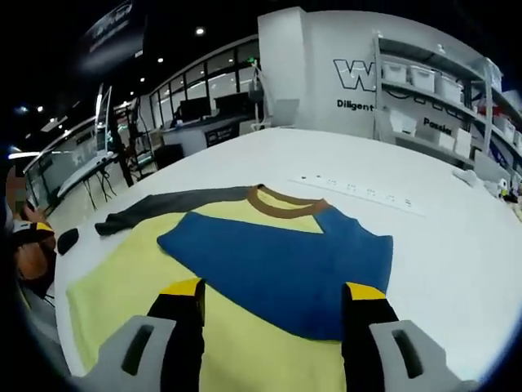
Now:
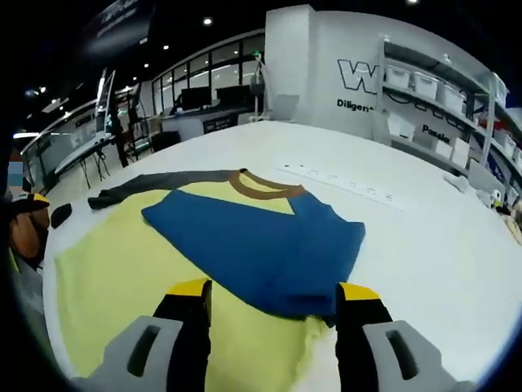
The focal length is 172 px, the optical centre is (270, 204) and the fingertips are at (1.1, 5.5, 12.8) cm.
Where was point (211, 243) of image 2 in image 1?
[240, 273]
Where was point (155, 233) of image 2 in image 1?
[175, 263]
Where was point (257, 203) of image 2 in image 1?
[281, 223]
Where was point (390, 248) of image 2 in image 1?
[418, 258]
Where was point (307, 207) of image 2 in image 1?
[333, 223]
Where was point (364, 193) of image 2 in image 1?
[384, 200]
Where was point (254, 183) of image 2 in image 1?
[275, 200]
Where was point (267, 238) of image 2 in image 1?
[300, 263]
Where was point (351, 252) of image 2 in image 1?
[384, 269]
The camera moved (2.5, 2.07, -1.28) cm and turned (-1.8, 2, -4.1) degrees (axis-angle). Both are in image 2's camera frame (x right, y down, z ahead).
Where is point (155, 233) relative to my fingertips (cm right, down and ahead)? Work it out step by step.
Same point in image 1: (175, 263)
Lens distortion: too large to triangulate
Estimated depth: about 19.1 cm
Right of the camera: about -15.4 cm
Down from the camera: about 4.0 cm
From the fingertips = (right, down, depth) - fingertips = (-15.4, 4.0, 19.1) - (1.1, 5.5, 12.8) = (-16.5, -1.5, 6.3) cm
Between the fingers? no
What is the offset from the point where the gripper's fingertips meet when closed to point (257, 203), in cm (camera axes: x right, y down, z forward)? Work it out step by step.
Same point in image 1: (281, 223)
Lens distortion: small
Corrected for the turn = (281, 223) rotated by (1.8, -2, 4.1) degrees = (274, 218)
Disparity in x = 274 - 257 = 17 px
Pixels from centre = 274 - 270 = 4 px
Depth = (focal length * move right - pixels from centre * move ahead) / disparity = (172 * 2.5 - 4 * (-1.28)) / 17 = (430 - (-5.12)) / 17 = 435.12 / 17 = 25.6 cm
Right of the camera = (x - centre x) * depth / focal length = (257 - 270) * 25.6 / 172 = -1.9 cm
Down from the camera = (y - centre y) * depth / focal length = (203 - 204) * 25.6 / 172 = -0.1 cm
From the fingertips = (right, down, depth) - fingertips = (-1.9, -0.1, 25.6) - (1.1, 5.5, 12.8) = (-3.0, -5.6, 12.8) cm
Between the fingers? no
